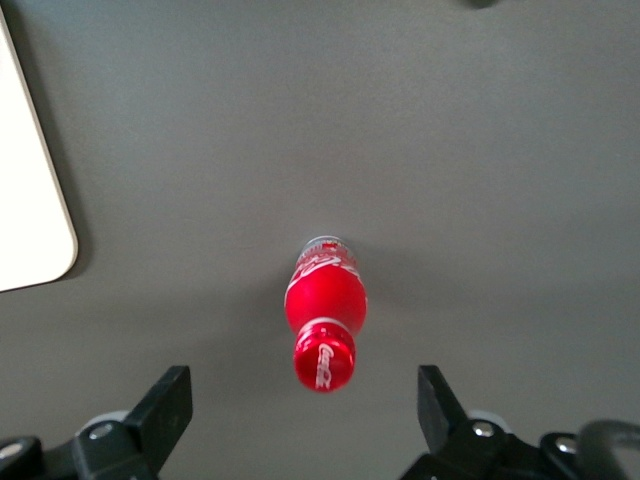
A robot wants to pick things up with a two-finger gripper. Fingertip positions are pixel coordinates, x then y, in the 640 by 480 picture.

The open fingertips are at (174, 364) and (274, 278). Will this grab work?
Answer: No

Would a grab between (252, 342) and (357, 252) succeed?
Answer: No

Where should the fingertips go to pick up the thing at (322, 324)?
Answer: [[275, 321], [372, 319]]

